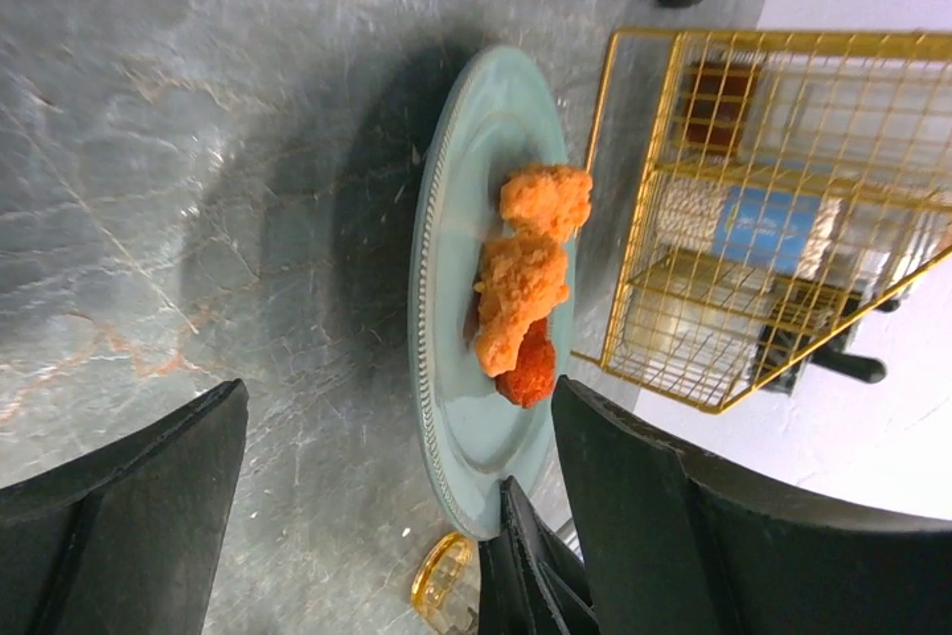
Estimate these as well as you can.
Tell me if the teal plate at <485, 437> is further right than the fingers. yep
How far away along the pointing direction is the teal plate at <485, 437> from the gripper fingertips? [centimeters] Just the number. 5.3
